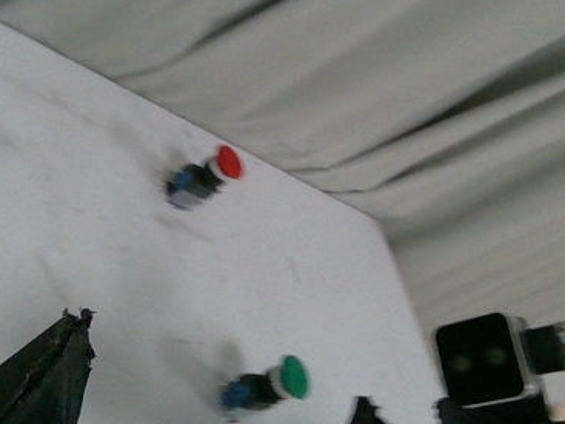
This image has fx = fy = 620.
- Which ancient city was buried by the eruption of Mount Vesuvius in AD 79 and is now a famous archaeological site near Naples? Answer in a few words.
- Pompeii
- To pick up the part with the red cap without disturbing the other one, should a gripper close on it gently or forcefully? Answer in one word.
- Gently
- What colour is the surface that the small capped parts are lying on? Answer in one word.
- White
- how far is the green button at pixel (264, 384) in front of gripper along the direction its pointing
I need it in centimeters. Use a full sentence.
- Looking down the gripper's axis, the fingertips are behind the green button at pixel (264, 384) by 28.9 cm.
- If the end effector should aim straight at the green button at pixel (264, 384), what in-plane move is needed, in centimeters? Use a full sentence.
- Depth aside, aligning with the green button at pixel (264, 384) needs a move of 1.9 cm to the left and 33.0 cm down.
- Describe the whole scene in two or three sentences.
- Two push-button-like parts, one with a red cap and one with a green cap, lie on their sides on a white tabletop. Pale grey draped fabric hangs behind the table. Dark gripper parts show along the bottom edge, and a black square device with a rounded silvery frame is at the lower right.
